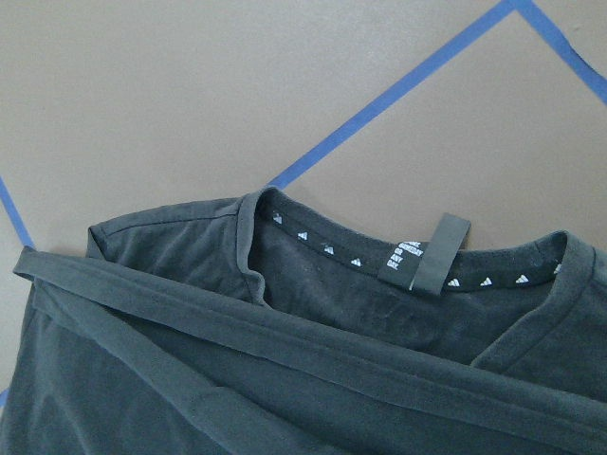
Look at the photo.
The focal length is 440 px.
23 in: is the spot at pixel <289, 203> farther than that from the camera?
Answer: nope
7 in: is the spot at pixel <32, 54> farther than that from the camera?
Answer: yep
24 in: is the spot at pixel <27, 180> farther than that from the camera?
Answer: nope
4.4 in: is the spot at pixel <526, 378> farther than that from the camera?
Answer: yep
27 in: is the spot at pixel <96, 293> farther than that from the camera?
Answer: nope
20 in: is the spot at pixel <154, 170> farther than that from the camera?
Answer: nope
